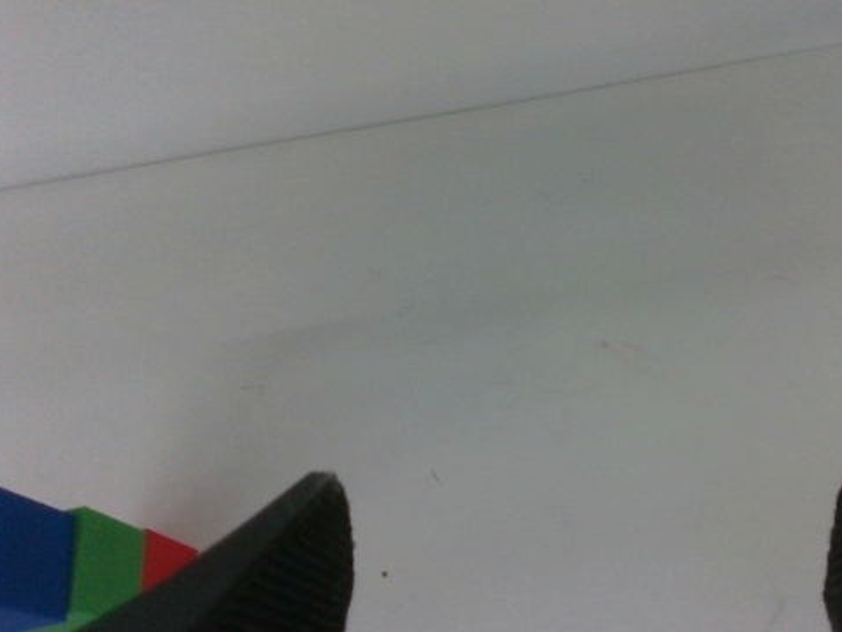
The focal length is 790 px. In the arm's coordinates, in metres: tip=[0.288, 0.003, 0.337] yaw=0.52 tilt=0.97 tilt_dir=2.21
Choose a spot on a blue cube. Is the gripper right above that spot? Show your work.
Blue cube: at (23, 553)
Going straight down, the gripper lands: below the image
Offset right in the image ≈ -0.274 m
Offset up in the image ≈ 0.071 m
Image right, in the arm's axes = (cos(yaw), sin(yaw)) = (cos(0.52), sin(0.52)) = (0.868, 0.497)
Image up, in the arm's axes = (-sin(yaw), cos(yaw)) = (-0.497, 0.868)
Move = offset right · image right + offset up · image up = -0.274 · (0.868, 0.497) + 0.071 · (-0.497, 0.868) = (-0.273, -0.075) m
Target = tip + move = (0.288, 0.003) + (-0.273, -0.075) = (0.015, -0.072) m
Distance to move = √((-0.273)² + (-0.075)²) = 0.283 m
Lined up (within 0.02 m)? 0.283 ≥ 0.02, so no
